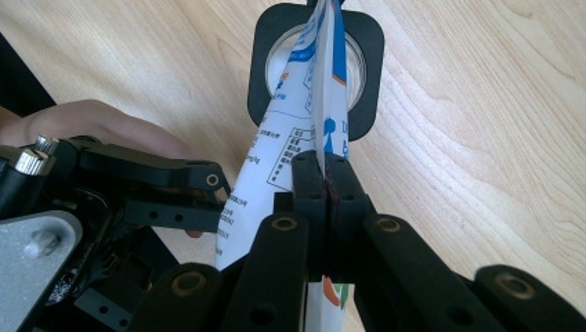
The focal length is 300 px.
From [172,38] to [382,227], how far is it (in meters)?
0.240

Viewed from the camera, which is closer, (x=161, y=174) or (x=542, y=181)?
(x=161, y=174)

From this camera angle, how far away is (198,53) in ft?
0.802

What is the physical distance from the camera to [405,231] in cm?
7.2

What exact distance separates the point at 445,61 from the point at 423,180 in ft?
0.330

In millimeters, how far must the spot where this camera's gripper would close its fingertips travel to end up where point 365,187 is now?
150

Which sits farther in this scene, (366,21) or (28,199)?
(366,21)

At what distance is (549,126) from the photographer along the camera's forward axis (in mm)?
252

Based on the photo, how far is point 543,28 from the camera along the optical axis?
0.247 metres

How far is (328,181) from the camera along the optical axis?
0.300 feet

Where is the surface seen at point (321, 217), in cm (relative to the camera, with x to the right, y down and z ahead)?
(0.8, 1.4, 8.1)

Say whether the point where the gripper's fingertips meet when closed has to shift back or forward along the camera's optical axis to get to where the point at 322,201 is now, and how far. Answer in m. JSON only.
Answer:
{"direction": "back", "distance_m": 0.032}

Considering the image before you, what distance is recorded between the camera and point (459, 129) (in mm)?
251

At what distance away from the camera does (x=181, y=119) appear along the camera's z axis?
247 mm

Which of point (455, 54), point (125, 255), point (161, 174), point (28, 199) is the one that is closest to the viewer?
point (28, 199)

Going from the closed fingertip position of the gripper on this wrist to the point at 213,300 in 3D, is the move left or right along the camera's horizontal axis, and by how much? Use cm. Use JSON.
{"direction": "left", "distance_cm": 2.3}

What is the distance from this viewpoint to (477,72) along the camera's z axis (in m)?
0.249

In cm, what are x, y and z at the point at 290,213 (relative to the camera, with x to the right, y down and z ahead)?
(0.0, 1.2, 7.8)

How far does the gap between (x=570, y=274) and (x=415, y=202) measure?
0.497 ft

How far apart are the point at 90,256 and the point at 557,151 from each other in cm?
33.8

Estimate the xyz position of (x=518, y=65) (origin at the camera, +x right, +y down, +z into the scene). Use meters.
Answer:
(0.190, -0.085, 0.249)

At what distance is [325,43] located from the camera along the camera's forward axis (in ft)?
0.373

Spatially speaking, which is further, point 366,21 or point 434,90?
point 434,90

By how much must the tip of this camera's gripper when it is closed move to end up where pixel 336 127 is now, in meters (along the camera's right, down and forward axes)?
(0.008, -0.023, 0.005)

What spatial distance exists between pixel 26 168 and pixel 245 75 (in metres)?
0.188

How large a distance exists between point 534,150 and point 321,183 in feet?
0.842

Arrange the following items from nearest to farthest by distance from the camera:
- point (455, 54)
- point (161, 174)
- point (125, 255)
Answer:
1. point (161, 174)
2. point (125, 255)
3. point (455, 54)
